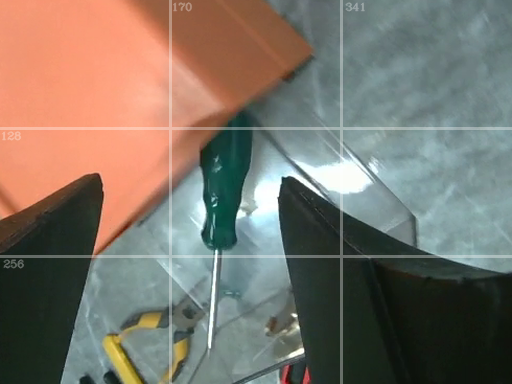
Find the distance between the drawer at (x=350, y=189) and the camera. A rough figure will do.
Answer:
30 centimetres
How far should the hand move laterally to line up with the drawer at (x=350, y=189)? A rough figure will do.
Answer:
right by 11 centimetres
